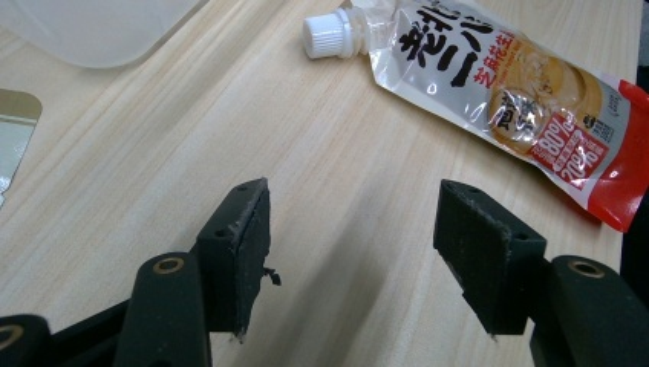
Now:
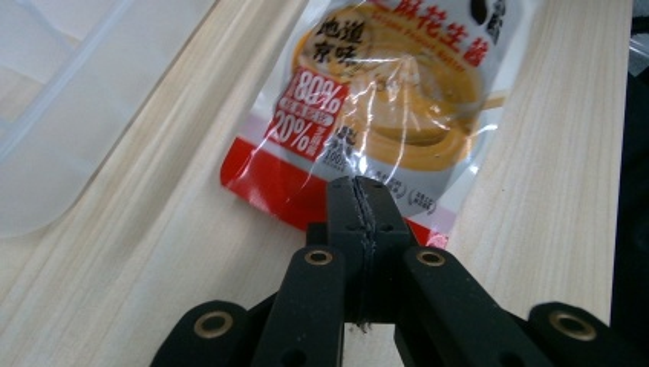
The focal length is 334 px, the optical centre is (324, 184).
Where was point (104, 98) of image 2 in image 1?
out of view
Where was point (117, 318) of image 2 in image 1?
[171, 158]
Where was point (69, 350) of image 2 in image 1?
[126, 176]
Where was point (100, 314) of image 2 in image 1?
[156, 151]
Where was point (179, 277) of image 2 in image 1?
[231, 134]
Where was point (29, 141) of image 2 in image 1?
out of view
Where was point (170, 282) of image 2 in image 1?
[222, 136]
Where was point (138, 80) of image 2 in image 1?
out of view
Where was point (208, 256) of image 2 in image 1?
[259, 121]
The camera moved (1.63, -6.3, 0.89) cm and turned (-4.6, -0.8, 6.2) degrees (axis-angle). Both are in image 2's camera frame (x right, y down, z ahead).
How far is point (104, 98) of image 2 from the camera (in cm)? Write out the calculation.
Same point in image 1: out of view, so can't triangulate
Estimated depth: about 11.1 cm
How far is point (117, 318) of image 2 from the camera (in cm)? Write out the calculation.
Same point in image 1: (171, 158)
Lens distortion: small
Without the rotation = (171, 158) rotated by (4.6, 0.8, -6.2) degrees = (172, 148)
Disparity in y = 148 - 318 = -170 px
Pixels from centre = 148 - 184 = -36 px
Depth = (focal length * move down - pixels from centre * move ahead) / disparity = (334 * (-6.3) - (-36) * 0.89) / (-170) = (-2104.2 - (-32.04)) / (-170) = -2072.16 / (-170) = 12.2 cm
